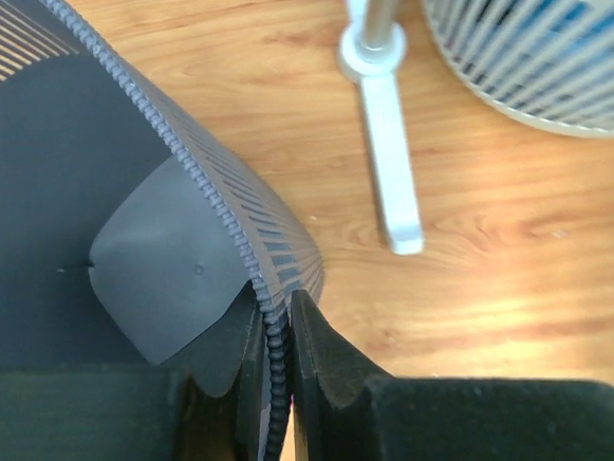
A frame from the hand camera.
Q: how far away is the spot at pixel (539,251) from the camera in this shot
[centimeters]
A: 42.4 cm
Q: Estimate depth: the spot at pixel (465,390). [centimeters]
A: 3.4 cm
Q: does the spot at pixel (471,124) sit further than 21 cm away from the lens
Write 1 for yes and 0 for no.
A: 1
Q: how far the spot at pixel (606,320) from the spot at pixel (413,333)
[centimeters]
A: 17.0 cm
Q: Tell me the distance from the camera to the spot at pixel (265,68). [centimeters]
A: 44.1 cm
